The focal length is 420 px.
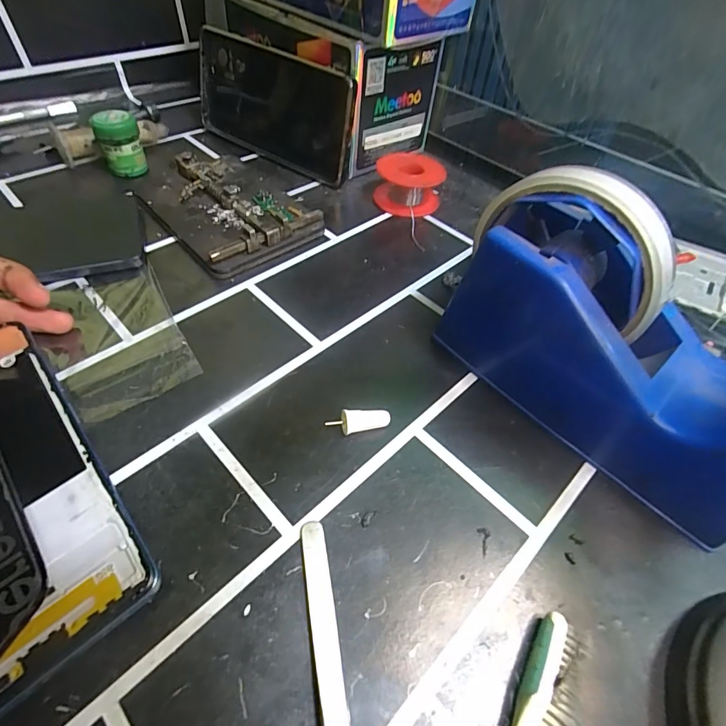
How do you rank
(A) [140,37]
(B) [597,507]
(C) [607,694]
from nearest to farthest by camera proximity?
(C) [607,694]
(B) [597,507]
(A) [140,37]

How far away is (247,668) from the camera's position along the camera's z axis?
0.472 ft

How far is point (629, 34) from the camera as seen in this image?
0.857 ft

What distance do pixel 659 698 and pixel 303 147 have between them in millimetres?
495

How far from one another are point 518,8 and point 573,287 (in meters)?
0.266

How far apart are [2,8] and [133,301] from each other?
0.305 meters

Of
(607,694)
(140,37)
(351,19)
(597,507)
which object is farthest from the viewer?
(140,37)

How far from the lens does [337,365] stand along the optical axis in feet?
0.744

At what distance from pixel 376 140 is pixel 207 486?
303 millimetres

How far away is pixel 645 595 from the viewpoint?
0.544 feet

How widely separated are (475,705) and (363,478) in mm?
88

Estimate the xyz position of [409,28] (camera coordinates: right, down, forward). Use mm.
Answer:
(31, -227, 284)

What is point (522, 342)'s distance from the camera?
199mm

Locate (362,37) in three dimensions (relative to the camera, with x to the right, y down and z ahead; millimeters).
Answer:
(0, -223, 288)

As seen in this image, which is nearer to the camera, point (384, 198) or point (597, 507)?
point (597, 507)

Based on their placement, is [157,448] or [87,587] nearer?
[87,587]

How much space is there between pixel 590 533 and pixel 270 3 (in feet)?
1.378

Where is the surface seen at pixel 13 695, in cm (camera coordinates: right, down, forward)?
(-10.8, 10.3, 13.0)

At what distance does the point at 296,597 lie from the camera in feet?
0.519

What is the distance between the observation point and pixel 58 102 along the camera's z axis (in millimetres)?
387

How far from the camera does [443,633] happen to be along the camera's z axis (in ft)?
0.503

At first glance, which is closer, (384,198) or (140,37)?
(384,198)

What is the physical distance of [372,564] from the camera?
16.7 centimetres
